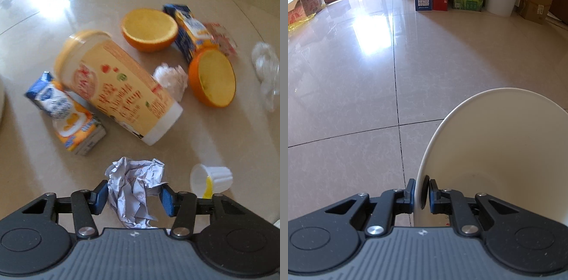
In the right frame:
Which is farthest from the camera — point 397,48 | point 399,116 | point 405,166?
point 397,48

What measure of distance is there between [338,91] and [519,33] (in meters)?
1.056

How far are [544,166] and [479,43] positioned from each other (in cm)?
67.4

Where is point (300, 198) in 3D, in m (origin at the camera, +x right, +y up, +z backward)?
(-0.406, -0.183, -0.366)

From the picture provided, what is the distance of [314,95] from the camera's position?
0.521m

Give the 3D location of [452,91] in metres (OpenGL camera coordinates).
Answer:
(0.082, 0.160, -0.510)

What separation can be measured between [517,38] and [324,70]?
1.033 meters

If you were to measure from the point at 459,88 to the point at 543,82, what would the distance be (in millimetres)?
422

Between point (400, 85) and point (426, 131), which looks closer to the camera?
point (426, 131)

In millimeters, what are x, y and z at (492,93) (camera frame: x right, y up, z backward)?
(66, 48, -150)

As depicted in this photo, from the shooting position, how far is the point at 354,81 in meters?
0.537

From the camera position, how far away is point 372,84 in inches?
20.73

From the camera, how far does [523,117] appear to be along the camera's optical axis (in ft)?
0.563

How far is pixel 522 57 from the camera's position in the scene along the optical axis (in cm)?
61.2

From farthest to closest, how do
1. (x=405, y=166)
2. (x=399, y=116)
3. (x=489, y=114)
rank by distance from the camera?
(x=399, y=116) > (x=405, y=166) > (x=489, y=114)

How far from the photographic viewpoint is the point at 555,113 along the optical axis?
0.497ft

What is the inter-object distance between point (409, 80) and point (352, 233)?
0.536m

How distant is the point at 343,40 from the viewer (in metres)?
0.675

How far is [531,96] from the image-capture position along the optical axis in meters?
0.152

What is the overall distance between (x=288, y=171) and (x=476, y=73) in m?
0.772

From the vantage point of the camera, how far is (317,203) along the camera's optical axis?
0.365 m

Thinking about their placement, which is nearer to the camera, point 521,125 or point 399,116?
point 521,125

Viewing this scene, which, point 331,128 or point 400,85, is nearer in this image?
point 331,128
